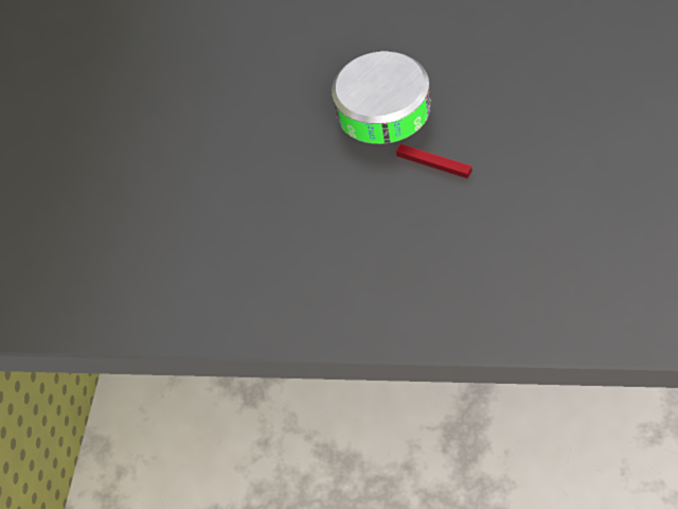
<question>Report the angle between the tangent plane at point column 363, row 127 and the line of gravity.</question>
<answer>approximately 1°</answer>
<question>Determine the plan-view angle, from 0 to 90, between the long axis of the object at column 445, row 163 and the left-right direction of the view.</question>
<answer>approximately 28°</answer>
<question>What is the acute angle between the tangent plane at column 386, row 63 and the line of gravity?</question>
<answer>approximately 90°</answer>
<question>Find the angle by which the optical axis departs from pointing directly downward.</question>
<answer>approximately 36°</answer>
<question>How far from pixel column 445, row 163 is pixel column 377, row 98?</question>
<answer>approximately 8.2 centimetres</answer>
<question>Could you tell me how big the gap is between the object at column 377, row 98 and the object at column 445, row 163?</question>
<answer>approximately 0.6 centimetres</answer>
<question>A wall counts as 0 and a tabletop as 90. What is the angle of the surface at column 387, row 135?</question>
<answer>approximately 0°</answer>
